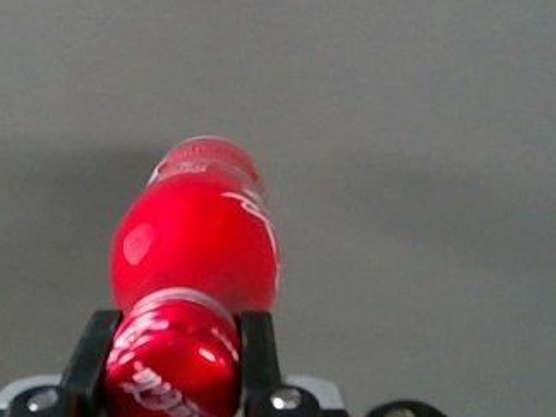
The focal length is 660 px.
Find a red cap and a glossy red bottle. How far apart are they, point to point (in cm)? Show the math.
Red cap: at (174, 361), depth ≈ 12.1 cm
Glossy red bottle: at (193, 249), depth ≈ 16.8 cm
Offset across the image ≈ 1.2 cm
Depth offset = 16.8 − 12.1 = 4.7 cm
Distance = √(offset across the image² + depth offset²) = √(1.2² + 4.7²) = 4.9 cm
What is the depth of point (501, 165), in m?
0.424
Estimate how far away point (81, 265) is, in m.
0.453
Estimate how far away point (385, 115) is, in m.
0.422
